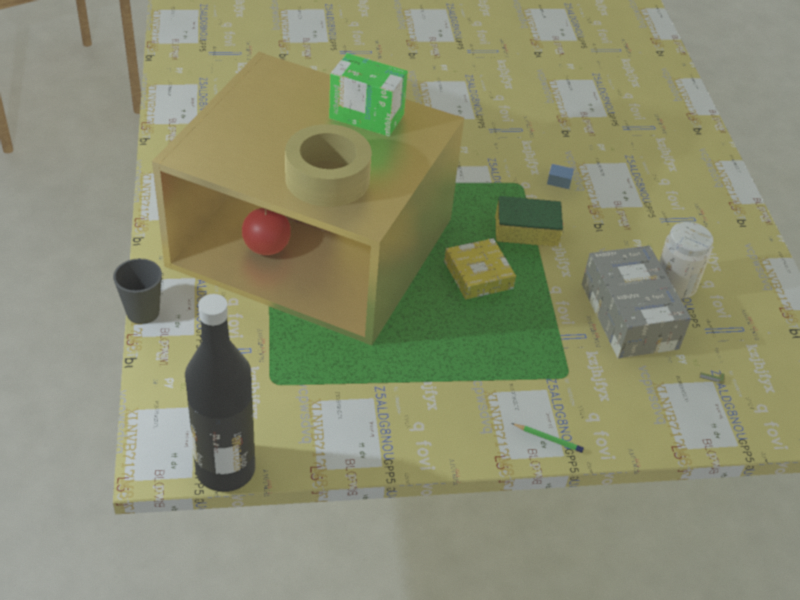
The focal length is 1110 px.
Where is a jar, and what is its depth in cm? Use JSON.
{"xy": [686, 256], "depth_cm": 160.6}
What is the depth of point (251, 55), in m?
2.03
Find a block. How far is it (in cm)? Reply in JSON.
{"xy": [560, 176], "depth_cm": 181.4}
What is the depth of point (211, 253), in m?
1.65
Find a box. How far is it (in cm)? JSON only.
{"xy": [367, 94], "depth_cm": 153.2}
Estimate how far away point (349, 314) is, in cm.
158.5
